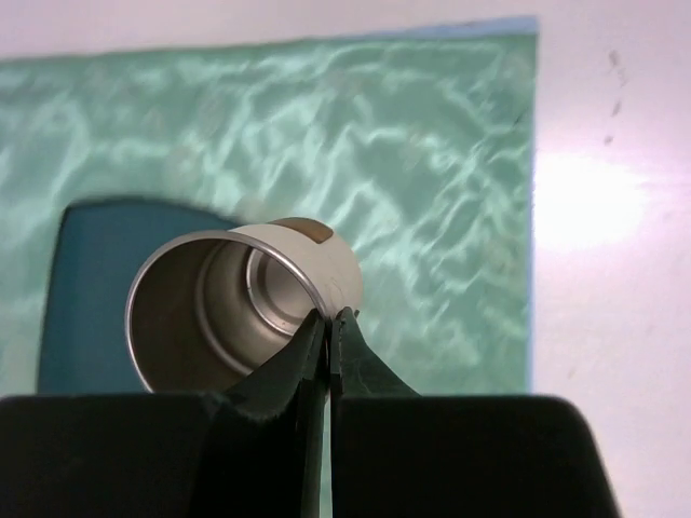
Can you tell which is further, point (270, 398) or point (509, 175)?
point (509, 175)

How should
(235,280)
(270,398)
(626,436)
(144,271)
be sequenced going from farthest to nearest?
(626,436) > (235,280) > (144,271) > (270,398)

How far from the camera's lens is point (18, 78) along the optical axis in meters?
0.36

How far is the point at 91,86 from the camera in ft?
1.11

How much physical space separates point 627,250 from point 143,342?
0.28 meters

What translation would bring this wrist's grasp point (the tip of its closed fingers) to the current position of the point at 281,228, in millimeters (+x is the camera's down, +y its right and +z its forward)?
(-31, -19, 6)

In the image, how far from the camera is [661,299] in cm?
25.9

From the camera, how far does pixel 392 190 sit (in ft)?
0.96

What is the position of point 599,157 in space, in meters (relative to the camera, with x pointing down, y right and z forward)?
(-0.067, 0.160, 0.269)

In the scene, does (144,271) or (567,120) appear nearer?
(144,271)

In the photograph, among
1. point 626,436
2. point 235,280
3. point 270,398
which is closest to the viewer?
point 270,398

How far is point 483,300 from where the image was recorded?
0.28 m

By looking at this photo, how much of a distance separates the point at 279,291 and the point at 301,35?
21.8 centimetres

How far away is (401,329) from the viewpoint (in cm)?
28.5

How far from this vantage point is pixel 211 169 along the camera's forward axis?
12.43 inches

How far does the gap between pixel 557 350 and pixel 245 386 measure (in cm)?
24.6

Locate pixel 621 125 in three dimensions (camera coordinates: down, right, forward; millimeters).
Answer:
(-86, 173, 267)

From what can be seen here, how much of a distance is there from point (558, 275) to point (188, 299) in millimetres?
223

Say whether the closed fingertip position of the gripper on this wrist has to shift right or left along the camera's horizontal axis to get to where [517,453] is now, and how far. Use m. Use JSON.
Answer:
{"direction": "right", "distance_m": 0.017}

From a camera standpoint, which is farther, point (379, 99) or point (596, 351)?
point (379, 99)

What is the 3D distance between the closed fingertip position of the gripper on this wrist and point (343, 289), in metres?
0.01

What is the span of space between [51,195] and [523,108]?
36.8cm

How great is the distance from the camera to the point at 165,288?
0.16m

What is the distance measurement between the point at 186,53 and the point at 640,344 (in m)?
0.38

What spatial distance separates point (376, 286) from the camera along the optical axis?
291 millimetres

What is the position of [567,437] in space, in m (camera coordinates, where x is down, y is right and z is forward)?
(0.013, 0.016, 0.031)

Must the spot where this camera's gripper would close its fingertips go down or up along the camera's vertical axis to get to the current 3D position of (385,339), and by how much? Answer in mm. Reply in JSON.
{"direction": "down", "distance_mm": 33}
